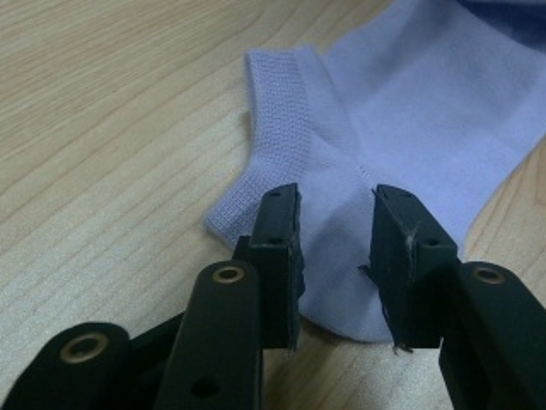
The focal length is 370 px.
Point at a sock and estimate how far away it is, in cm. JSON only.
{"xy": [415, 110], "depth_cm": 12.8}
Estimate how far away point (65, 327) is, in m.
0.095
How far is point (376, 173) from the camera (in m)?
0.112
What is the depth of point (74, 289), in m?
0.099
